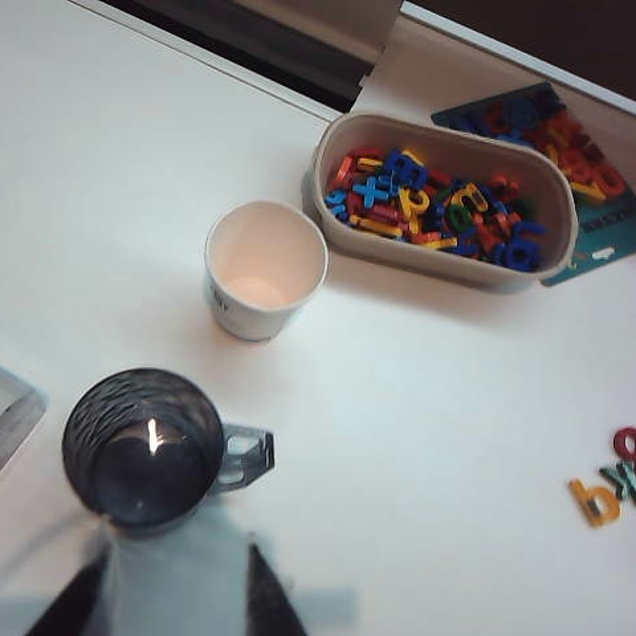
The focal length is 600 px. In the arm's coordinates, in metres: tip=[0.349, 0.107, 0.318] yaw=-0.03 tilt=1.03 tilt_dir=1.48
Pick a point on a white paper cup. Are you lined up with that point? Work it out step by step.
White paper cup: at (266, 251)
Spot straight below the gripper: (168, 606)
Error right in the image ≈ 0.050 m
Error up in the image ≈ 0.213 m
Image right, in the arm's axes = (cos(yaw), sin(yaw)) = (cos(-0.03), sin(-0.03)) = (1.000, -0.030)
Image up, in the arm's axes = (-sin(yaw), cos(yaw)) = (0.030, 1.000)
Move = error right × image right + error up × image up = 0.050 × (1.000, -0.030) + 0.213 × (0.030, 1.000) = (0.056, 0.211) m
New position = tip + move = (0.349, 0.107) + (0.056, 0.211) = (0.405, 0.318) m
Distance to move = √(0.056² + 0.211²) = 0.218 m
Lined up (within 0.02 m)? 0.218 ≥ 0.02, so no
